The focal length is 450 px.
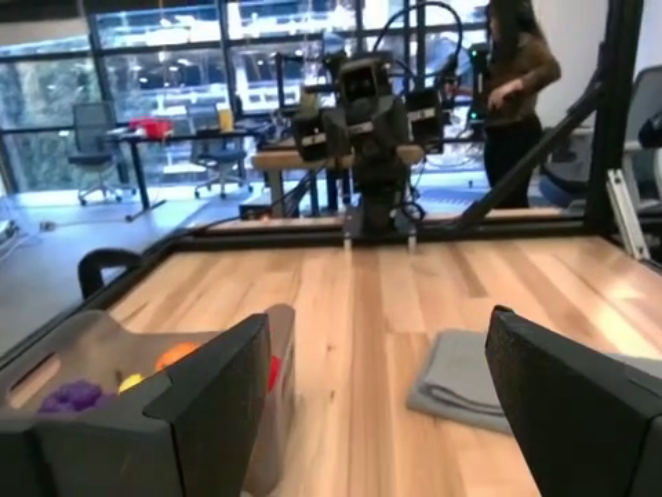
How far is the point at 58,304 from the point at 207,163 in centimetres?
214.6

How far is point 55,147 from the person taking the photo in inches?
180.57

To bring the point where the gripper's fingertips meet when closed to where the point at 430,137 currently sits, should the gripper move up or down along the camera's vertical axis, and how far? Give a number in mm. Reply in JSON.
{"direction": "up", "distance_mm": 161}

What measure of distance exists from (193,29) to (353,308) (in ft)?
14.74

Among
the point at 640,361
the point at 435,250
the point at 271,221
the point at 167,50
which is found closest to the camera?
the point at 640,361

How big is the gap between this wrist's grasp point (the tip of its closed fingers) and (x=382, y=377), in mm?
316

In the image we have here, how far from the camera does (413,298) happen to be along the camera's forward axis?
55.7 centimetres

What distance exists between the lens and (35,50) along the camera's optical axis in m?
4.27

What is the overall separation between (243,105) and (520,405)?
4614 mm

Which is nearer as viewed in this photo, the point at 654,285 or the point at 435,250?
the point at 654,285

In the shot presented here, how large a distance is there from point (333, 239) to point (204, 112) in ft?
13.41

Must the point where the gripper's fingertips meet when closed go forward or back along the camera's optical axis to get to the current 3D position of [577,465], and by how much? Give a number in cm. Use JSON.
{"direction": "back", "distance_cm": 3.9}

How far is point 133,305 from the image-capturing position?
1.934 feet

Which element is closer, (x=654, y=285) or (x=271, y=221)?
(x=654, y=285)

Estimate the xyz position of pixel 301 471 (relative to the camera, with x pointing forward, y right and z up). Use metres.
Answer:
(0.311, -0.021, -0.156)

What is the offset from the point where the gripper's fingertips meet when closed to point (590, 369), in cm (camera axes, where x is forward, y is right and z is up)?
(-3.8, 3.1, 0.1)

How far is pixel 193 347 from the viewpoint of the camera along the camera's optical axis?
1.262 feet

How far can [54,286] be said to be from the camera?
10.225ft

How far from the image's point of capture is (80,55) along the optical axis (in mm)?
4307

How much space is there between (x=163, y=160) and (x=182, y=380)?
16.085 ft

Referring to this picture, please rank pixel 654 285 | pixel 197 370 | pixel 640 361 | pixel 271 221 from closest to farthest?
pixel 197 370 → pixel 640 361 → pixel 654 285 → pixel 271 221

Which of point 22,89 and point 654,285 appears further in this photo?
point 22,89

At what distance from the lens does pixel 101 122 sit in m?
4.46

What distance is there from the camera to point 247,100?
4.35 metres

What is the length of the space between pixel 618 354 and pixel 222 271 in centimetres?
52.1

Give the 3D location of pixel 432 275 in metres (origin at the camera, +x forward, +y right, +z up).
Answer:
(0.618, 0.141, -0.037)

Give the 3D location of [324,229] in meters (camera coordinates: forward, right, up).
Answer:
(0.816, -0.011, 0.034)
